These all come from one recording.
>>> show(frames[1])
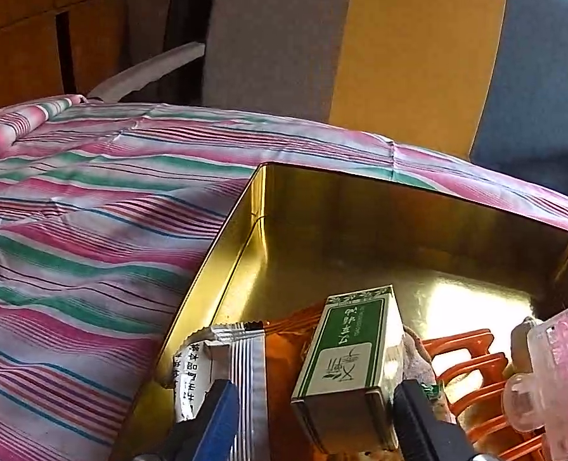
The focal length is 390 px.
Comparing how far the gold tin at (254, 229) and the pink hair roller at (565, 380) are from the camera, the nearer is the pink hair roller.
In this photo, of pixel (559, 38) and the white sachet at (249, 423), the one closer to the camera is the white sachet at (249, 423).
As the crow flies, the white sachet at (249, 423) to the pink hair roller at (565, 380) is 128 mm.
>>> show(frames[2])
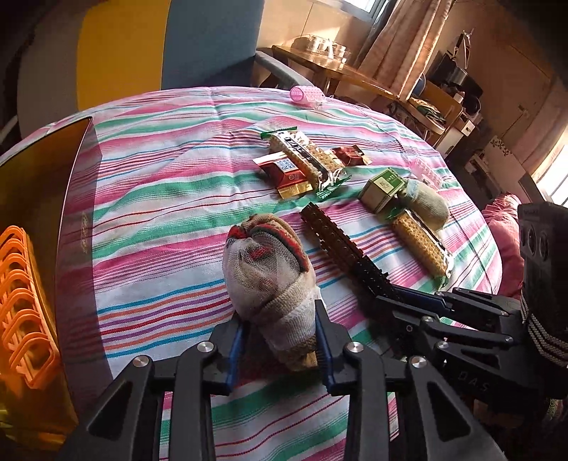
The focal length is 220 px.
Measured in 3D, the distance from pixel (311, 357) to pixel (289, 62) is 1327 mm.
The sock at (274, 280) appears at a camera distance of 96 mm.
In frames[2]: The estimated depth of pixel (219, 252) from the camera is 157 mm.
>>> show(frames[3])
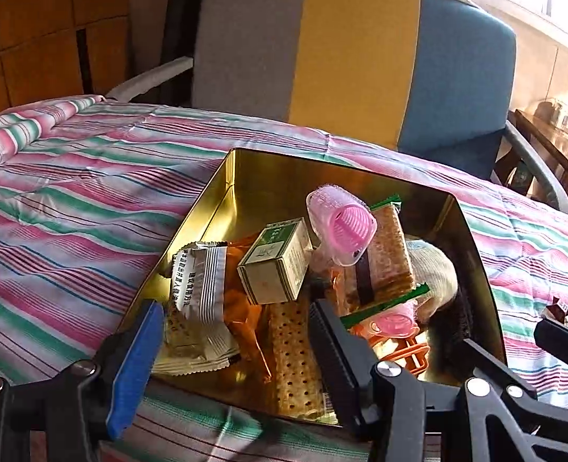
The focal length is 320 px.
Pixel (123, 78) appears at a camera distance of 1293 mm.
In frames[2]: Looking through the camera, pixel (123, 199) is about 155 mm away.
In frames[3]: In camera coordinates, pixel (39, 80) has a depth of 832 mm.
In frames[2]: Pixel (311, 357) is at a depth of 105 mm.
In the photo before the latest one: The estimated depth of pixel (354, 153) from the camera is 263 mm.
